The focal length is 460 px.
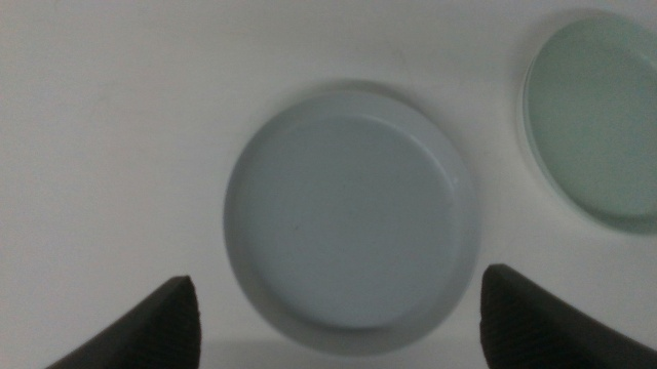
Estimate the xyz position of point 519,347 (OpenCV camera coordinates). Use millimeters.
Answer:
(39, 34, 97)

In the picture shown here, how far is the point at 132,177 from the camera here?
1.027 feet

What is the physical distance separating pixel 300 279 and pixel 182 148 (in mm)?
122

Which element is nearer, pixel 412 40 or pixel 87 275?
pixel 87 275

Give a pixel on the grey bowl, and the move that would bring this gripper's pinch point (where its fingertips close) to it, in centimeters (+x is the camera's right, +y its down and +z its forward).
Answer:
[349,214], offset (0.8, -0.9, 21.4)

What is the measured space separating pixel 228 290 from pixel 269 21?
204mm

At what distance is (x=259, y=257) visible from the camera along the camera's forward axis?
1.031ft

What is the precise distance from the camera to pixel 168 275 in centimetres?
30.2

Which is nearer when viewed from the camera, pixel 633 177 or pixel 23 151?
pixel 23 151

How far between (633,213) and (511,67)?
152 mm

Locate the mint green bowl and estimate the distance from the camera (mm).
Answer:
(602,113), 388 mm

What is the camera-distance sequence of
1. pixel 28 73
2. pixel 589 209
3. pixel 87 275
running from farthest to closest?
pixel 589 209 > pixel 28 73 > pixel 87 275

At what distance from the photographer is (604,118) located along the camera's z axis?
387 millimetres

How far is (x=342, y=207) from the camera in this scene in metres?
0.333

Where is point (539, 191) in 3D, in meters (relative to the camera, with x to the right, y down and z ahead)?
(0.161, 0.003, 0.364)

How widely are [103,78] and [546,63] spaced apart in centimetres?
34.6

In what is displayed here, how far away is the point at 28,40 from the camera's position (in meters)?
0.321

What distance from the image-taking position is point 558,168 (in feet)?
1.208

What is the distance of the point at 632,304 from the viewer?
13.99 inches
